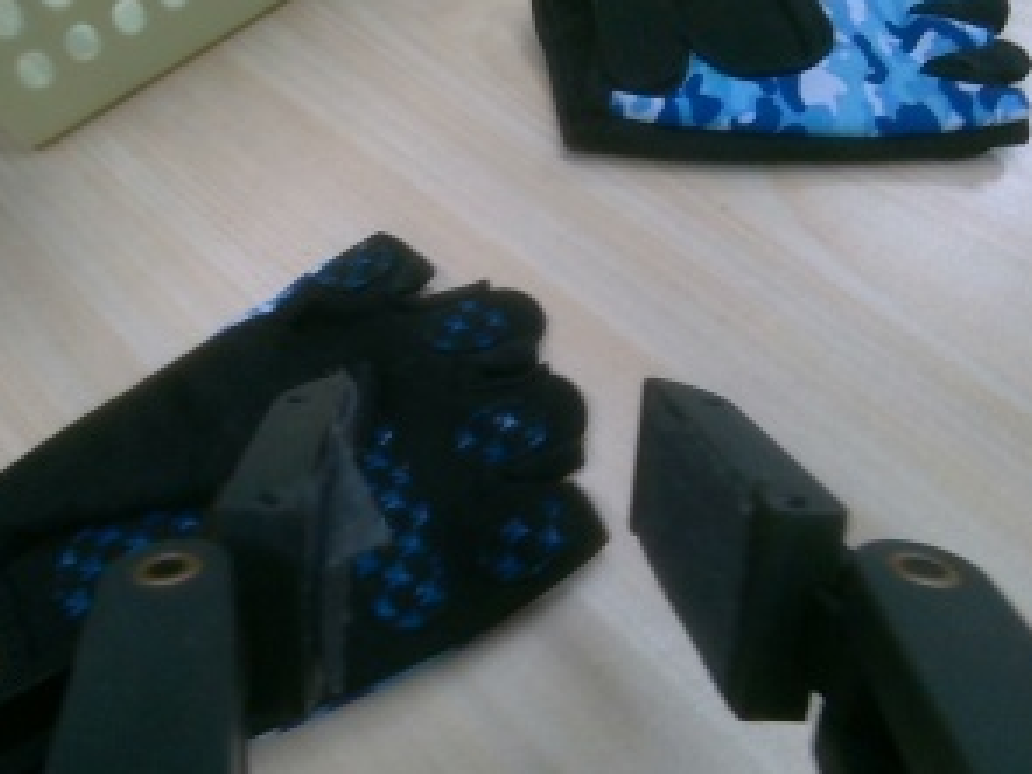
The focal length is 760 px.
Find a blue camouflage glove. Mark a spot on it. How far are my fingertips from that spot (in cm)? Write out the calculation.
Where the fingertips would meet: at (485, 429), depth ≈ 11.2 cm
Blue camouflage glove: at (767, 61), depth ≈ 19.2 cm
Forward = object depth − fingertip depth = 19.2 − 11.2 = 8.0 cm
Right of the fingertips ≈ 7.8 cm
Down from the fingertips ≈ -8.9 cm
Distance = √(forward² + right² + down²) = √(8.0² + 7.8² + (-8.9)²) = 14.3 cm
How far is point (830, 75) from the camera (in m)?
0.190
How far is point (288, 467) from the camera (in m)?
0.079
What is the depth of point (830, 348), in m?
0.164
